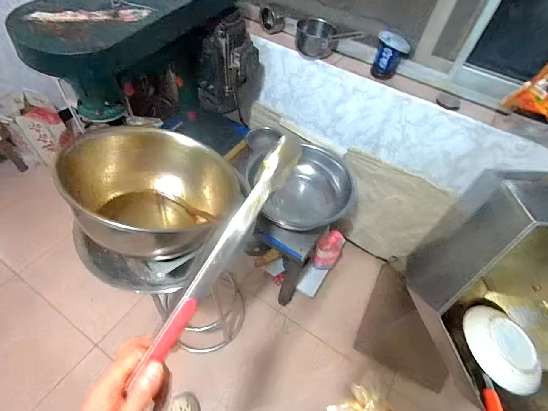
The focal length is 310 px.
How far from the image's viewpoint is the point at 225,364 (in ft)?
4.462

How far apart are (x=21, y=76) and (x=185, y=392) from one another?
193.5 centimetres

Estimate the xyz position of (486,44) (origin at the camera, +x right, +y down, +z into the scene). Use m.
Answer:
(0.940, -0.713, 1.366)

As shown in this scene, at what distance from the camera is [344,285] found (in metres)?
1.600

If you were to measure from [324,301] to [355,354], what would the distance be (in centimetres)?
28.4

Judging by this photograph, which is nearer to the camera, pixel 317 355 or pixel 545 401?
pixel 545 401

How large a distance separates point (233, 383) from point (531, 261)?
1183 mm

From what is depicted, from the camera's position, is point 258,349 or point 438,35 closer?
point 438,35

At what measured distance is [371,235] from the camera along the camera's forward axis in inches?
62.05

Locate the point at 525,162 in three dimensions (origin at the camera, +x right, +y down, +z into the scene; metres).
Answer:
(0.837, -0.142, 1.030)

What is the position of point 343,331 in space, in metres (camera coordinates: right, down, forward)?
(0.338, 0.614, 1.506)

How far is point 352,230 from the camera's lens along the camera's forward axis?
5.314 ft

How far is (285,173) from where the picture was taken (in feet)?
4.326

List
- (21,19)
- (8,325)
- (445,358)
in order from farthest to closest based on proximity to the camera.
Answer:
(8,325)
(21,19)
(445,358)

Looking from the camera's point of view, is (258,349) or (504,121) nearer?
(504,121)

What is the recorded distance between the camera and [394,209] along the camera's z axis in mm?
1453

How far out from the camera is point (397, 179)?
136.4 cm

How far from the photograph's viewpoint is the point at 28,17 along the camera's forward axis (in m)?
0.774

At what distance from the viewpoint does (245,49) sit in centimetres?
116.2

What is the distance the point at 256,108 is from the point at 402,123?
2.278 ft

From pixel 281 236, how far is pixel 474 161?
773mm

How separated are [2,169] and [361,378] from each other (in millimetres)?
2250

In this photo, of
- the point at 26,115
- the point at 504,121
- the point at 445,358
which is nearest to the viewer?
the point at 445,358
